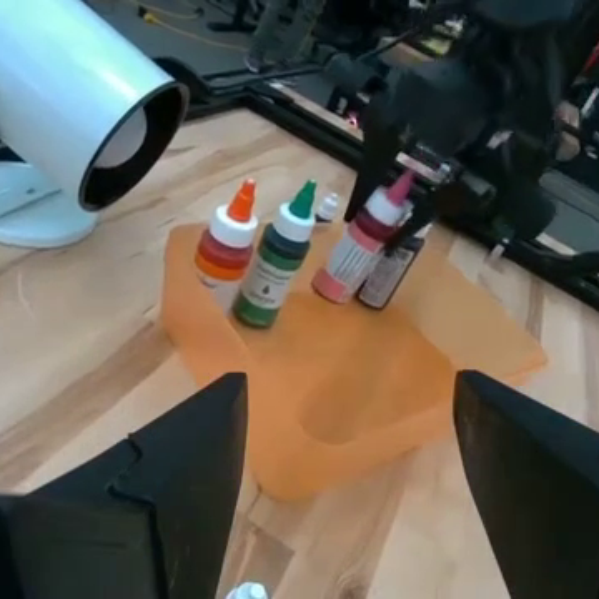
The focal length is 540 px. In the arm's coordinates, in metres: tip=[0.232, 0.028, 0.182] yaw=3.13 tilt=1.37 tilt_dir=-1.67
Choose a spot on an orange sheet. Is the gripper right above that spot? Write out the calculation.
Orange sheet: pixel (386, 391)
Where the gripper would land: below the picture
Error right in the picture ~ 0.132 m
Error up in the picture ~ 0.239 m
Picture right, in the arm's axes = (cos(yaw), sin(yaw)) = (cos(3.13), sin(3.13)) = (-1.000, 0.012)
Picture up, in the arm's axes = (-sin(yaw), cos(yaw)) = (-0.012, -1.000)
Move = error right * picture right + error up * picture up = 0.132 * (-1.000, 0.012) + 0.239 * (-0.012, -1.000) = (-0.135, -0.237) m
Goal = tip + move = (0.232, 0.028) + (-0.135, -0.237) = (0.097, -0.209) m
Length of the move = sqrt((-0.135)**2 + (-0.237)**2) = 0.273 m
Lined up (within 0.02 m)? 0.273 >= 0.02, so no
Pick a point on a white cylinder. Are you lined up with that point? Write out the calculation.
White cylinder: pixel (55, 92)
Where the gripper would land: below the picture
Error right in the picture ~ -0.150 m
Error up in the picture ~ 0.251 m
Picture right, in the arm's axes = (cos(yaw), sin(yaw)) = (cos(3.13), sin(3.13)) = (-1.000, 0.012)
Picture up, in the arm's axes = (-sin(yaw), cos(yaw)) = (-0.012, -1.000)
Move = error right * picture right + error up * picture up = -0.150 * (-1.000, 0.012) + 0.251 * (-0.012, -1.000) = (0.147, -0.253) m
Goal = tip + move = (0.232, 0.028) + (0.147, -0.253) = (0.379, -0.225) m
Length of the move = sqrt(0.147**2 + (-0.253)**2) = 0.293 m
Lined up (within 0.02 m)? 0.293 >= 0.02, so no
